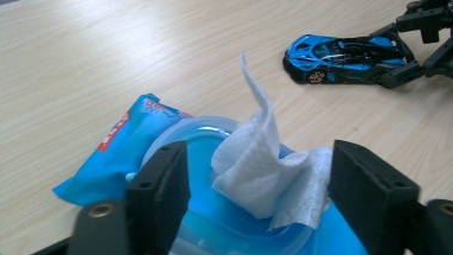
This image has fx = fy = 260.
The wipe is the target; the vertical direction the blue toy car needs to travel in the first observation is down.
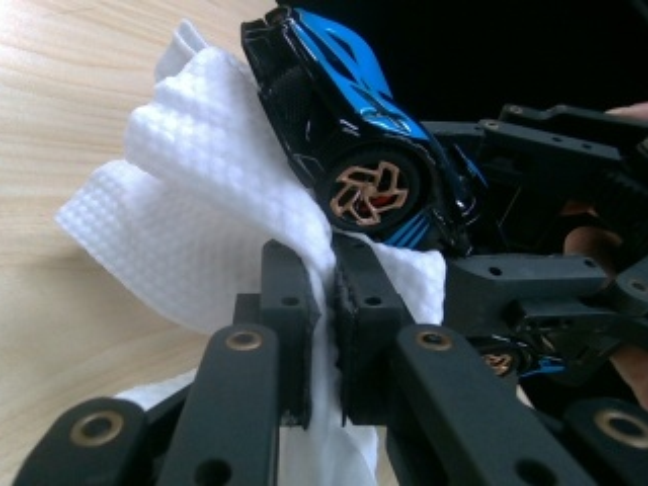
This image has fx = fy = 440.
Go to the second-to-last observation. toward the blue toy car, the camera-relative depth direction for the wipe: farther
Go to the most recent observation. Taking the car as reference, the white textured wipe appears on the left side in the photo.
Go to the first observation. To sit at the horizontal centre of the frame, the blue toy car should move left.
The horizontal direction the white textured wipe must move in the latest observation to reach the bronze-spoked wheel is right.
